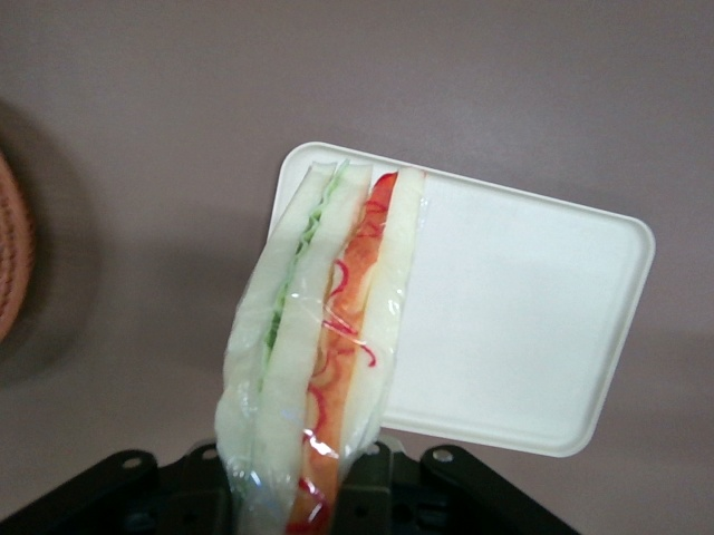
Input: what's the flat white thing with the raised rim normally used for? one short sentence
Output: It's used for holding or serving food and small items.
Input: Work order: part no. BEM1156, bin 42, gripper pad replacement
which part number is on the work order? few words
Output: Part no. BEM1156
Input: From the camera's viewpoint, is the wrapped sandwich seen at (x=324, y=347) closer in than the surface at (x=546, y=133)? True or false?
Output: true
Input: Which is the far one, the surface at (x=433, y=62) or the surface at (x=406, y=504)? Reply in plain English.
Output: The surface at (x=433, y=62) is the farther one.
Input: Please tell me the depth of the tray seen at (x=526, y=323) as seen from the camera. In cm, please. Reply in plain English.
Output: Maybe 45.1 cm.
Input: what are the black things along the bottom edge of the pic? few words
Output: The gripper's jaws
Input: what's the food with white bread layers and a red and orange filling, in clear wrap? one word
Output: Sandwich
